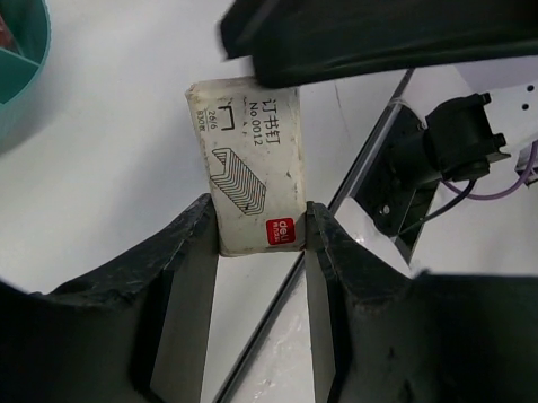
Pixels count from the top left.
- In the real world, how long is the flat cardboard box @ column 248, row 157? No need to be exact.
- 5 centimetres
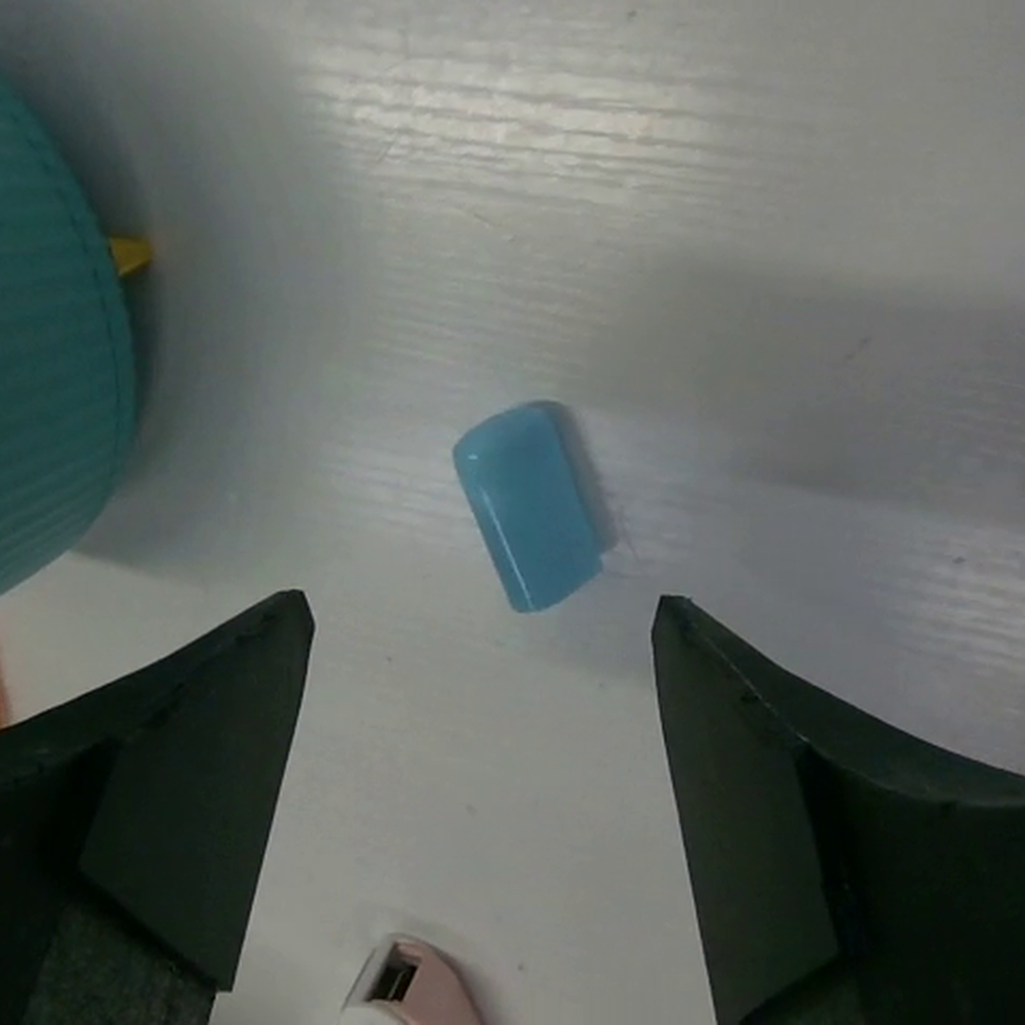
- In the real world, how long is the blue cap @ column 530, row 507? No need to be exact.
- 4 centimetres
